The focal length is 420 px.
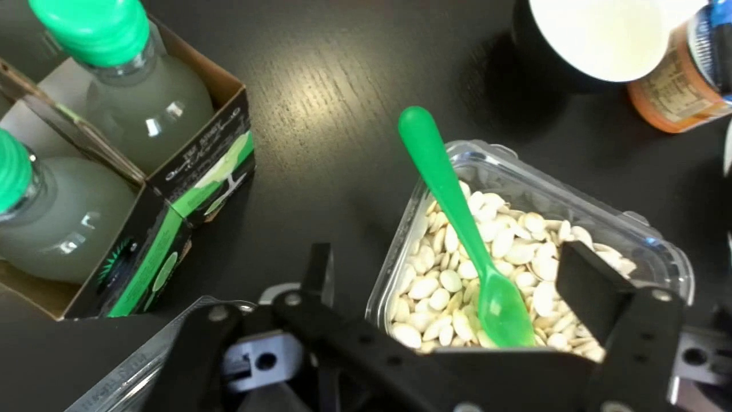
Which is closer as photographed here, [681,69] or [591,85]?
[591,85]

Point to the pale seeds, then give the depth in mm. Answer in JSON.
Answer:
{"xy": [440, 298], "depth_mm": 261}

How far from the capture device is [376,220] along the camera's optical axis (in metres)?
0.30

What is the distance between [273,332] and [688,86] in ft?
1.20

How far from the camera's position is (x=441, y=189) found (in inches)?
9.00

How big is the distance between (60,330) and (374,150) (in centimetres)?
22.4

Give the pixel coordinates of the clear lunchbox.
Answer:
(649, 251)

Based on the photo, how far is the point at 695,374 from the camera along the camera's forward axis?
113 millimetres

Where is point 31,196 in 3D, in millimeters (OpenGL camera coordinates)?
(-104, 4, -129)

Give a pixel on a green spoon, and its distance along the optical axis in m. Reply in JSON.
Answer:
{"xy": [467, 235], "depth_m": 0.236}

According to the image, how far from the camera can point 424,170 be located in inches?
8.94

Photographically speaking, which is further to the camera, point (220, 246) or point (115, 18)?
point (220, 246)

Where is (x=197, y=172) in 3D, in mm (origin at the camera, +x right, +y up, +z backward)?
(-79, 17, -192)

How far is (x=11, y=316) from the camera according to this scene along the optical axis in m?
0.24

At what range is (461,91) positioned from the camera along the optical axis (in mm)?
334

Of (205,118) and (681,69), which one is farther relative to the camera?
(681,69)

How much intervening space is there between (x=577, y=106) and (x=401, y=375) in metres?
0.34

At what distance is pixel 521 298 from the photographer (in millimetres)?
252

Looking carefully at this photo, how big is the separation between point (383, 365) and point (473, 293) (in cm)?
19.0

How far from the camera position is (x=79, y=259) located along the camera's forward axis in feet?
0.50
